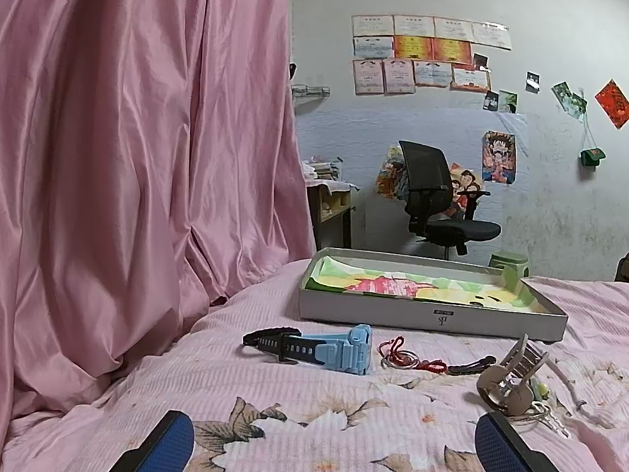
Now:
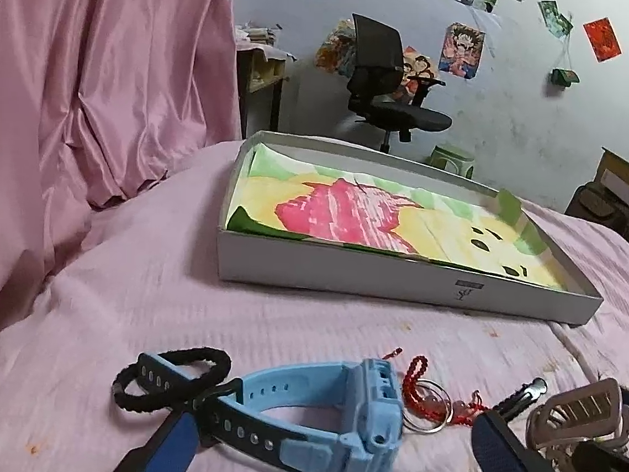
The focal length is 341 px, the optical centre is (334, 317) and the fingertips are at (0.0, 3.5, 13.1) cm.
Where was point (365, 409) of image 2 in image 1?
[351, 330]
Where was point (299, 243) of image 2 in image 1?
[341, 294]
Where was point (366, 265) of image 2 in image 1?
[377, 304]
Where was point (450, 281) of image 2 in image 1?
[430, 311]
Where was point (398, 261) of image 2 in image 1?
[396, 301]
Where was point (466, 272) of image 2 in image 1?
[439, 305]
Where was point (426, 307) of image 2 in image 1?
[421, 331]
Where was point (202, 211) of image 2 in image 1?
[290, 292]
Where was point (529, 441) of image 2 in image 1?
[478, 386]
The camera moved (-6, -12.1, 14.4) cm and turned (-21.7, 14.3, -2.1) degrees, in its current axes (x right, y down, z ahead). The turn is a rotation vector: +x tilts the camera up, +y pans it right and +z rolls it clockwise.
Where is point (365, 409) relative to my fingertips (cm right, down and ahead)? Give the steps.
Match in image 1: (351, 330)
Lens distortion: small
Corrected for the turn = (351, 330) rotated by (21.7, -14.3, 2.1) degrees = (264, 193)
Parallax in y = 193 − 409 = -216 px
Pixels from centre = 193 − 317 = -124 px
Depth = (focal length × move down − pixels from centre × move ahead) / parallax = (341 × (-12.1) − (-124) × 14.4) / (-216) = (-4126.1 − (-1785.6)) / (-216) = -2340.5 / (-216) = 10.8 cm
Right of the camera = (x − centre x) × depth / focal length = (365 − 334) × 10.8 / 341 = 1.0 cm
Down from the camera = (y − centre y) × depth / focal length = (409 − 317) × 10.8 / 341 = 2.9 cm
From the fingertips = (right, down, depth) − fingertips = (1.0, 2.9, 10.8) − (0.0, 3.5, 13.1) = (1.0, -0.6, -2.3) cm
Between the fingers? maybe
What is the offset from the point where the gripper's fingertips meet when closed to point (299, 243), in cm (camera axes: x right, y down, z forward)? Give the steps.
Match in image 1: (341, 294)
Lens distortion: small
Corrected for the turn = (341, 294) rotated by (21.7, -14.3, 2.1) degrees = (253, 149)
Parallax in y = 149 − 243 = -94 px
Pixels from centre = 149 − 317 = -168 px
Depth = (focal length × move down − pixels from centre × move ahead) / parallax = (341 × (-12.1) − (-168) × 14.4) / (-94) = (-4126.1 − (-2419.2)) / (-94) = -1706.9 / (-94) = 18.2 cm
Right of the camera = (x − centre x) × depth / focal length = (299 − 334) × 18.2 / 341 = -1.9 cm
Down from the camera = (y − centre y) × depth / focal length = (243 − 317) × 18.2 / 341 = -3.9 cm
From the fingertips = (right, down, depth) − fingertips = (-1.9, -3.9, 18.2) − (0.0, 3.5, 13.1) = (-1.9, -7.4, 5.1) cm
Between the fingers? no
